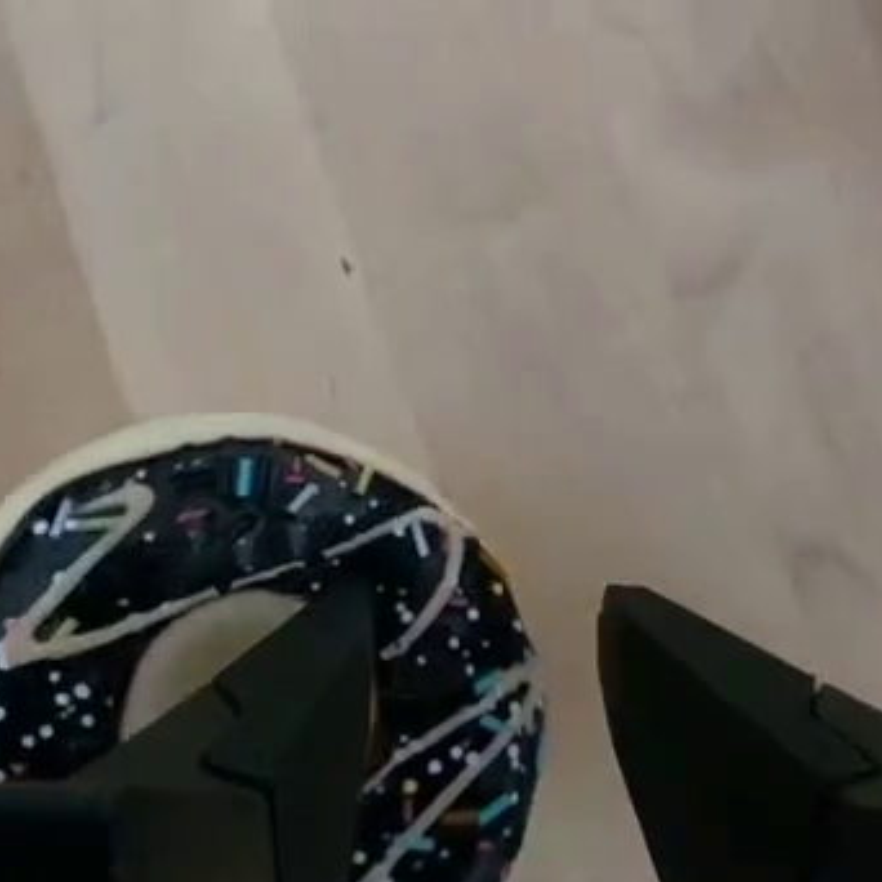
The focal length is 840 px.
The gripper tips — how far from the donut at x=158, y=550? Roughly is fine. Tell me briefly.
Around 4 centimeters to the donut at x=158, y=550.
